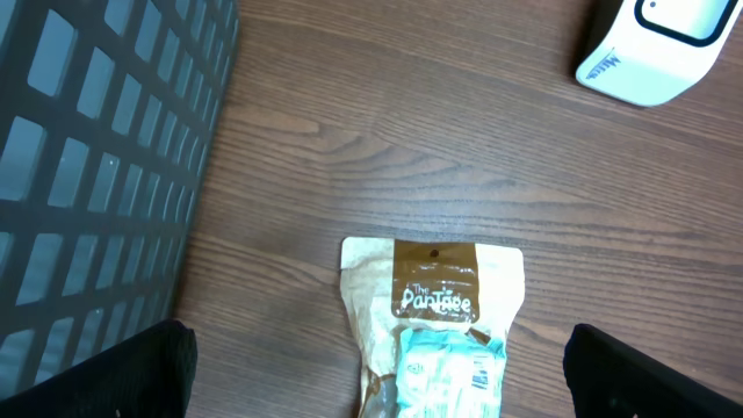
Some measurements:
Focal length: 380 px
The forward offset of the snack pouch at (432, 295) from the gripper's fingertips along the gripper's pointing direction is 16.6 cm.
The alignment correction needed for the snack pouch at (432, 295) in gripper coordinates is 4.7 cm right and 11.8 cm down.
